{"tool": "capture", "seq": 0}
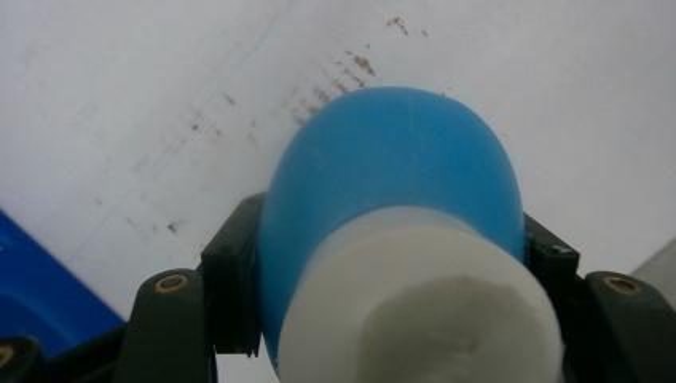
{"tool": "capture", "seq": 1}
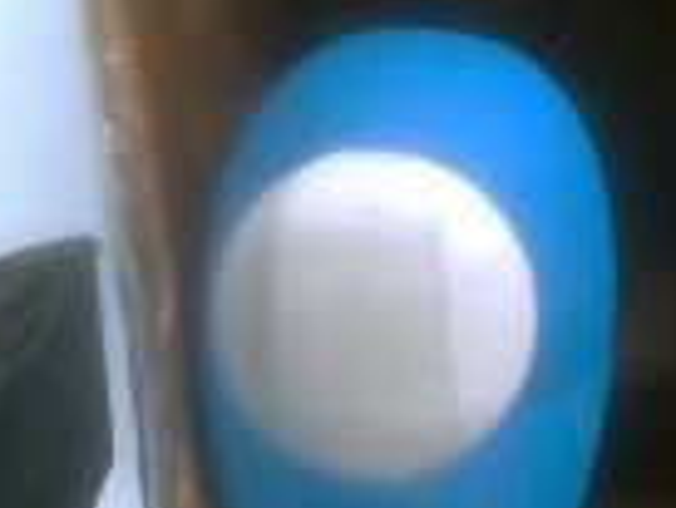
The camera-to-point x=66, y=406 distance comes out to 9.3 centimetres.
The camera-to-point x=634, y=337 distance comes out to 28.4 centimetres.
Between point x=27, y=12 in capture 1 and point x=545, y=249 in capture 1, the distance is 24.0 centimetres.
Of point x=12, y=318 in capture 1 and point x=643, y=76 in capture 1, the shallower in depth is point x=12, y=318 in capture 1.
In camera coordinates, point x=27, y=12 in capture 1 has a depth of 32.2 centimetres.
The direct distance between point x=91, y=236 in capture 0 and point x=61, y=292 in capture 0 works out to 4.3 centimetres.
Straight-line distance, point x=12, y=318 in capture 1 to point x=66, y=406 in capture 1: 1.1 centimetres.
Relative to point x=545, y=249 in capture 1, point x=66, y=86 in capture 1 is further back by 19.5 centimetres.
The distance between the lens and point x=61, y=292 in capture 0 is 24.8 centimetres.
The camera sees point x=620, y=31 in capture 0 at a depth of 22.1 centimetres.
